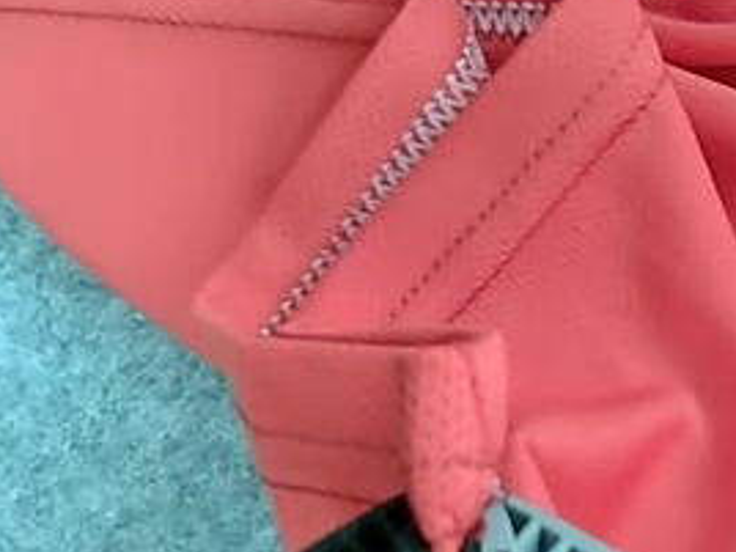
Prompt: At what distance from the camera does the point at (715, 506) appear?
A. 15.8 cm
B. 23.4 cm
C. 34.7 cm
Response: A. 15.8 cm

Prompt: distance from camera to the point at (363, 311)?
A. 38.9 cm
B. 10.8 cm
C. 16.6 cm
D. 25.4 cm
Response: C. 16.6 cm

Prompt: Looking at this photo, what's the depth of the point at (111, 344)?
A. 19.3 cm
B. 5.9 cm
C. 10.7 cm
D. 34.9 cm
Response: A. 19.3 cm

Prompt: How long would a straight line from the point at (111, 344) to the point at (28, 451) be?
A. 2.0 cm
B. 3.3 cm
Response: A. 2.0 cm

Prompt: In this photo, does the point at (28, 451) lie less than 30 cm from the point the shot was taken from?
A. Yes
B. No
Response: A. Yes

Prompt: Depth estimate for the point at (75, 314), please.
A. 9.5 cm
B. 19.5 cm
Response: B. 19.5 cm

